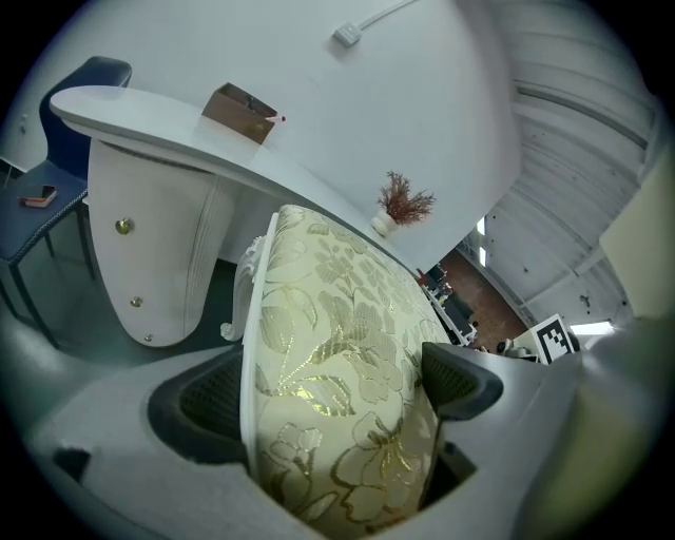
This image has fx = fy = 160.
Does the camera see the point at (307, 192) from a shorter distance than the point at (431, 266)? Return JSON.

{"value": true}

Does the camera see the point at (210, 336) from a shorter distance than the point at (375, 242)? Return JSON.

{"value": false}

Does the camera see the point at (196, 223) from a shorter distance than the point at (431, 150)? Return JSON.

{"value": true}

